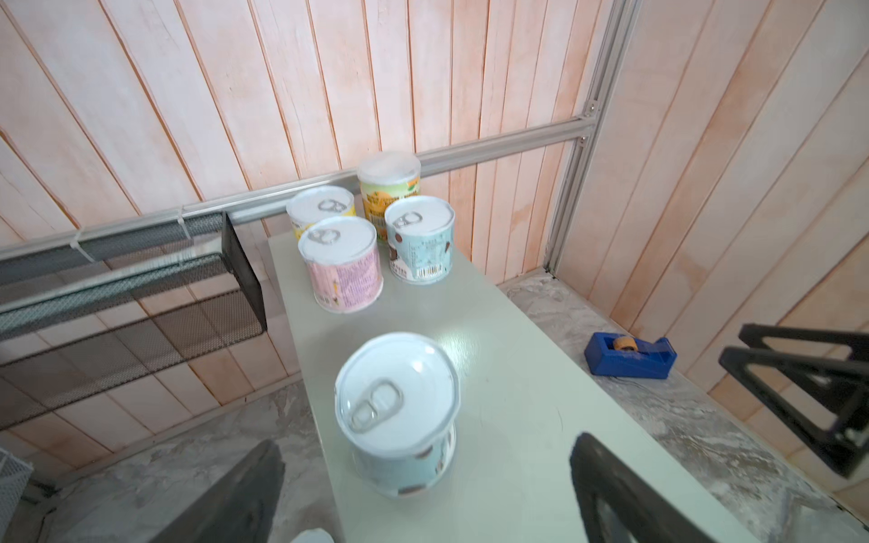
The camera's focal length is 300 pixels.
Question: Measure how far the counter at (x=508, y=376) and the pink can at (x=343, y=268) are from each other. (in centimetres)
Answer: 17.0 centimetres

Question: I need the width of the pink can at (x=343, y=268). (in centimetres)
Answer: 6.8 centimetres

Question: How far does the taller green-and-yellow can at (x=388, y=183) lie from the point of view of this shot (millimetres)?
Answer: 341 millimetres

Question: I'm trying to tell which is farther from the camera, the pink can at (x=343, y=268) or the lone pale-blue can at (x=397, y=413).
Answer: The pink can

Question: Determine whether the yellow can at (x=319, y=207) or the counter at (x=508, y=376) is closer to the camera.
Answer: The counter

